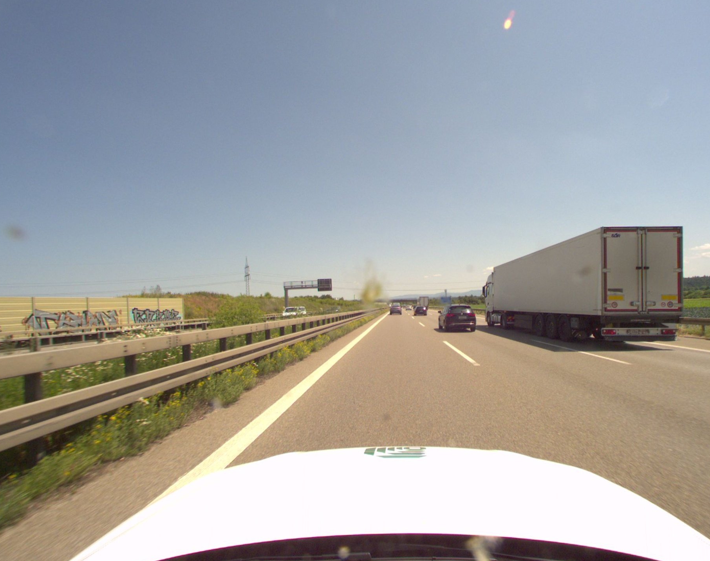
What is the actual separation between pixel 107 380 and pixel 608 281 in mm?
12856

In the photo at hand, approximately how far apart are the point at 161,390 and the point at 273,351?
4.37 meters

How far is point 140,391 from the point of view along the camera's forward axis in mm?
4840

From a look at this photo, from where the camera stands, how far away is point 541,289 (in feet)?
54.8

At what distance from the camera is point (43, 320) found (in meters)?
32.3

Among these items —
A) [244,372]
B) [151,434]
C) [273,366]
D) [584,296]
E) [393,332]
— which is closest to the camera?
[151,434]

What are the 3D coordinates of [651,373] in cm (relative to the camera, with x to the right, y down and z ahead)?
(645, 199, 757)

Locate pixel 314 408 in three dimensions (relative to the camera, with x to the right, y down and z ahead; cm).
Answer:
(-59, 196, 582)

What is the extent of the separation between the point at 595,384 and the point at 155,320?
4794cm

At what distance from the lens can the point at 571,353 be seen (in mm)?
11117

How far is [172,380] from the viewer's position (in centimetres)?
548

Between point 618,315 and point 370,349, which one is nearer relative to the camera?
point 618,315

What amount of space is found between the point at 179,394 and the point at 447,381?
4.79 m

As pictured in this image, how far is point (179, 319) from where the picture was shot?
166 feet

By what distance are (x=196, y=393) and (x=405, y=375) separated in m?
4.34

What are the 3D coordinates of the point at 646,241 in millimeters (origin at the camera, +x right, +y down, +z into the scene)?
(8634, -1126, 10531)

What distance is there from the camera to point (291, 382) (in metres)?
7.83

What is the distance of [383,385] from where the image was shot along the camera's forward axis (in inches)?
289

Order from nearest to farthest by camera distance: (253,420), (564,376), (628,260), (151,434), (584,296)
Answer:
(151,434) < (253,420) < (564,376) < (628,260) < (584,296)

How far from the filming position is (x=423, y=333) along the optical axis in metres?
21.3

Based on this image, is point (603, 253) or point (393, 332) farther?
point (393, 332)

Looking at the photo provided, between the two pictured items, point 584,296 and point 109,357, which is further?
point 584,296

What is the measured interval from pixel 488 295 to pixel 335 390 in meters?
21.9
